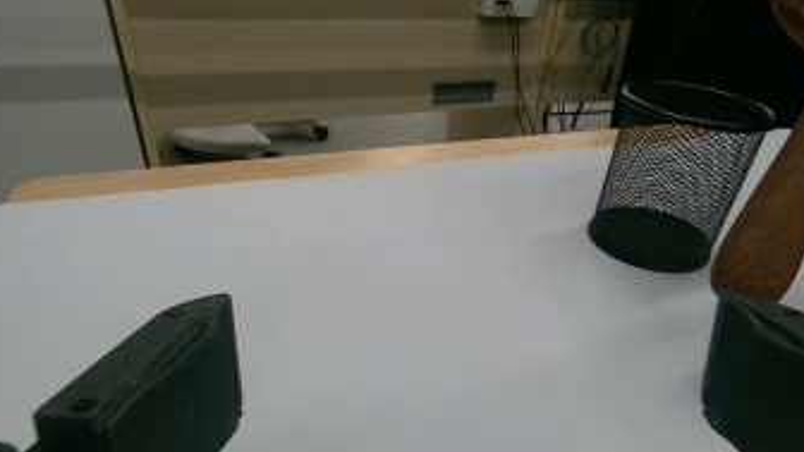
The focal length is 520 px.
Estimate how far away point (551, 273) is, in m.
0.320
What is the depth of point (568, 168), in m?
0.470
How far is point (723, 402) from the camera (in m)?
0.089
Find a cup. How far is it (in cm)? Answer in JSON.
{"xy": [695, 127], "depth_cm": 28.3}
